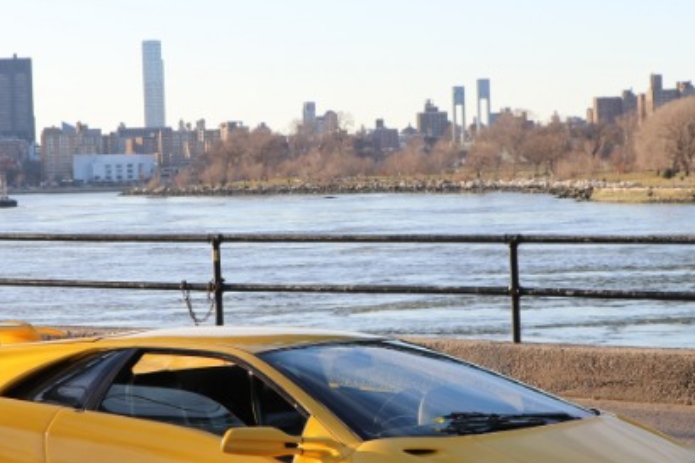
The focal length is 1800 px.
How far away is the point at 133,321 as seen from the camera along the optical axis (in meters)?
32.1

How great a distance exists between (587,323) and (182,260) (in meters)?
36.4

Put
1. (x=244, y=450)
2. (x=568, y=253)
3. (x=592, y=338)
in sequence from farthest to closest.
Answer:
(x=568, y=253) > (x=592, y=338) > (x=244, y=450)

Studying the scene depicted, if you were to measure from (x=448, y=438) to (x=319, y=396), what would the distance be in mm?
535

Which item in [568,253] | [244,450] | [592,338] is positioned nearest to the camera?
[244,450]

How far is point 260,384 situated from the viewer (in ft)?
22.8

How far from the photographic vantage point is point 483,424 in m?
6.83

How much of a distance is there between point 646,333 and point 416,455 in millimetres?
25894

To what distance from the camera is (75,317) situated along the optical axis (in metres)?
35.7

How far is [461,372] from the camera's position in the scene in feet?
24.7

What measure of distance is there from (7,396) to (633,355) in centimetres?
604

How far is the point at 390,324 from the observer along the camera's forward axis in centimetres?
3294

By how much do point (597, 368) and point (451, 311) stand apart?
25.8 m

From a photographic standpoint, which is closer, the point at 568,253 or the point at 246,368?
the point at 246,368

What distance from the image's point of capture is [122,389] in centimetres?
715

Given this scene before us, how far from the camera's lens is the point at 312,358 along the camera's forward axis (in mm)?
7143

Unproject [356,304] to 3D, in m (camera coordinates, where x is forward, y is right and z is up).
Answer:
(39.81, 0.20, -1.61)

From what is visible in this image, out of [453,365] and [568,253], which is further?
[568,253]

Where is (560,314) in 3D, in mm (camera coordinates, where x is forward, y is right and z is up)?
(35428, 4169, -1632)

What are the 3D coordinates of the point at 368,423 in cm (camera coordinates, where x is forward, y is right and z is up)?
(668, 8, -71)

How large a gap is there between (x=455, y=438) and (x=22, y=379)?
193 centimetres

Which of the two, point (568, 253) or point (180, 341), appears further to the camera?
point (568, 253)

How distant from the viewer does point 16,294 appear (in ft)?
156
